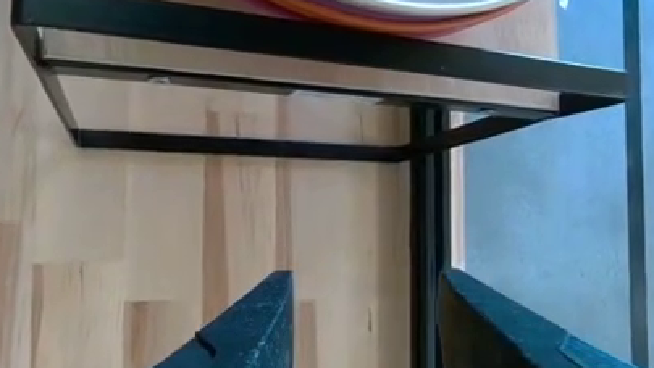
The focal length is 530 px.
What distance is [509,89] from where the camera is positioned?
198 mm

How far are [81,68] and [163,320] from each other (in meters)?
0.183

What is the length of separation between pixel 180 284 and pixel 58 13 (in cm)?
20.4

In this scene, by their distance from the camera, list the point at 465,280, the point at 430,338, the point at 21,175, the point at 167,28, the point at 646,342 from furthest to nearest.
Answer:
the point at 646,342 → the point at 430,338 → the point at 21,175 → the point at 167,28 → the point at 465,280

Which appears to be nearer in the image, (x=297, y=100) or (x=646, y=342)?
(x=297, y=100)

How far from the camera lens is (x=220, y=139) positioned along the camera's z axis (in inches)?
12.54

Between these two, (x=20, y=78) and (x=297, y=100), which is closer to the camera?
(x=20, y=78)

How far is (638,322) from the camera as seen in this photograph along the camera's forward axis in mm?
1652

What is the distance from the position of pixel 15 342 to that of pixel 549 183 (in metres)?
1.522

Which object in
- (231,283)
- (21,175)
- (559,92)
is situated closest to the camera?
(559,92)

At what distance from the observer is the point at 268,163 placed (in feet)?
1.084

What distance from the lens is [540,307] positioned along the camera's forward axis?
1507 millimetres

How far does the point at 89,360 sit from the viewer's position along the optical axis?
0.283 m

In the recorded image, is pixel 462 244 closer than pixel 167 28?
No

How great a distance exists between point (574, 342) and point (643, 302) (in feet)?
6.251

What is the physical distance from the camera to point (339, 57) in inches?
6.25

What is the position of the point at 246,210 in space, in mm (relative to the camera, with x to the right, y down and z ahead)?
(-50, 17, 323)

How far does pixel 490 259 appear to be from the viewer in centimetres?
145.2

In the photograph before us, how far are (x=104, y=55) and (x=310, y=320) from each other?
0.226 meters

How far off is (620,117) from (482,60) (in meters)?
1.747

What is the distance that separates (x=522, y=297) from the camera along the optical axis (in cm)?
148.7

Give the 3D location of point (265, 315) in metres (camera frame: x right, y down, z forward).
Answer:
(-0.009, 0.020, 0.080)

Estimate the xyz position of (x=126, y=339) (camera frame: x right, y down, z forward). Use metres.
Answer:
(-0.113, 0.088, 0.291)
